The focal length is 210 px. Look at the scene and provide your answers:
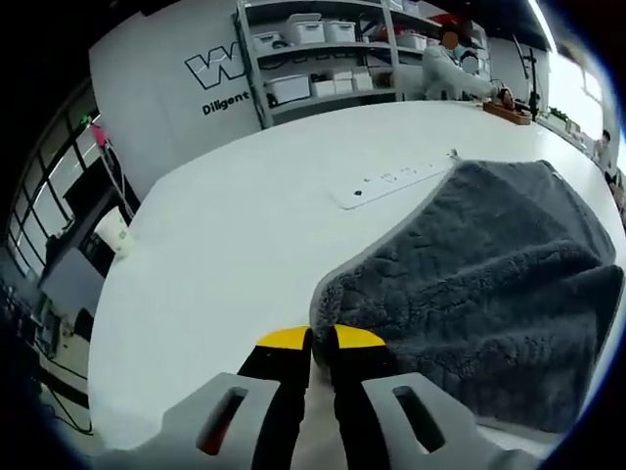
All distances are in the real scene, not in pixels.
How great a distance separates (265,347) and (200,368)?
11.1cm

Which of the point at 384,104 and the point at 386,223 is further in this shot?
the point at 384,104

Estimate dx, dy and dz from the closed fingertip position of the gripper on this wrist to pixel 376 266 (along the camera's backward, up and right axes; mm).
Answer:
(-18, 28, 45)

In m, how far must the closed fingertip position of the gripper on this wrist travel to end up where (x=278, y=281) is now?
0.070

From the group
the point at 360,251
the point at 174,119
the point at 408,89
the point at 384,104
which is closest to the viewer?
the point at 360,251

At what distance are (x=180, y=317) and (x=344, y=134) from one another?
49.3cm

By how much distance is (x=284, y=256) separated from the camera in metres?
0.208

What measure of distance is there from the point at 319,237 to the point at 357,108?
30.24 inches

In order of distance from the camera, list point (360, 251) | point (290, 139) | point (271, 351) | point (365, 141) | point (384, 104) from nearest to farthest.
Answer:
point (271, 351)
point (360, 251)
point (365, 141)
point (290, 139)
point (384, 104)

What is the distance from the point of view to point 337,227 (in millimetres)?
224

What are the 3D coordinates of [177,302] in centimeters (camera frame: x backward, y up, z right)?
(-18.4, -7.5, -15.6)

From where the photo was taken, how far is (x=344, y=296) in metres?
0.127

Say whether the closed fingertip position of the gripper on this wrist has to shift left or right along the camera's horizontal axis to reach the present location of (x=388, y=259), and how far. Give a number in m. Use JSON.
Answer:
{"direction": "right", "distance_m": 0.056}

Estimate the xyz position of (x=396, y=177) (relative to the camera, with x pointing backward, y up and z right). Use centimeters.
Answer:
(-27.9, 8.4, 11.7)

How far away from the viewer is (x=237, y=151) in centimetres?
55.1

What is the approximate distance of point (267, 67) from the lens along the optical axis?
5.513 ft

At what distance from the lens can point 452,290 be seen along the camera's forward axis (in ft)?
0.389

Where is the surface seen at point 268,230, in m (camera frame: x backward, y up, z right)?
(-0.242, 0.005, -0.058)

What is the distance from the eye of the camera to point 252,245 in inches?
9.00

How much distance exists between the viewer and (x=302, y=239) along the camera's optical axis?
22.1 centimetres

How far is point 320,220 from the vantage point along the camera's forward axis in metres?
0.237

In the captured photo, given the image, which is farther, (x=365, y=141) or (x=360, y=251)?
(x=365, y=141)

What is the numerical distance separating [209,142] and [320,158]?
2150 mm

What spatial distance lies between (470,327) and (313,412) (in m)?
0.113

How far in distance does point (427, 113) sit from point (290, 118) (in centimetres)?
187.7

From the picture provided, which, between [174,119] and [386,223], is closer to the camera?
[386,223]

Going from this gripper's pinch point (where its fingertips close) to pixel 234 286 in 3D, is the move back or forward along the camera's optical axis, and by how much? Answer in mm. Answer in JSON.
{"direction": "forward", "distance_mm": 65}
